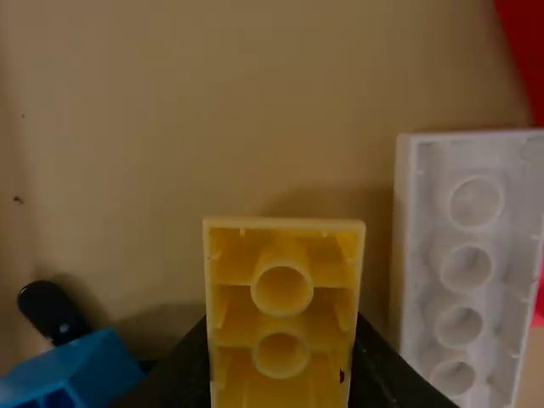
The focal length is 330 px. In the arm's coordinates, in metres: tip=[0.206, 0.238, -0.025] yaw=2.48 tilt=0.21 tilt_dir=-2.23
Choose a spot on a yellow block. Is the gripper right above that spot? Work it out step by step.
Yellow block: at (282, 317)
Going straight down, the gripper lands at: (281, 327)
Offset right in the picture: about 0.001 m
Offset up in the picture: about 0.015 m
Picture right, in the arm's axes = (cos(yaw), sin(yaw)) = (cos(2.48), sin(2.48)) = (-0.789, 0.614)
Picture up, in the arm's axes = (-sin(yaw), cos(yaw)) = (-0.614, -0.789)
Move = offset right * picture right + offset up * picture up = 0.001 * (-0.789, 0.614) + 0.015 * (-0.614, -0.789) = (-0.010, -0.011) m
New position = tip + move = (0.206, 0.238) + (-0.010, -0.011) = (0.196, 0.227) m
Distance to move = sqrt((-0.010)^2 + (-0.011)^2) = 0.015 m
Lined up (within 0.02 m)? 0.015 < 0.02, so yes
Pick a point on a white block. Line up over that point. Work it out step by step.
White block: at (463, 275)
Going straight down, the gripper lands at: (281, 327)
Offset right in the picture: about 0.047 m
Offset up in the picture: about 0.019 m
Picture right, in the arm's axes = (cos(yaw), sin(yaw)) = (cos(2.48), sin(2.48)) = (-0.789, 0.614)
Picture up, in the arm's axes = (-sin(yaw), cos(yaw)) = (-0.614, -0.789)
Move = offset right * picture right + offset up * picture up = 0.047 * (-0.789, 0.614) + 0.019 * (-0.614, -0.789) = (-0.049, 0.014) m
New position = tip + move = (0.206, 0.238) + (-0.049, 0.014) = (0.157, 0.252) m
Distance to move = sqrt((-0.049)^2 + 0.014^2) = 0.051 m
Lined up to begin with (within 0.02 m)? 0.051 >= 0.02, so no
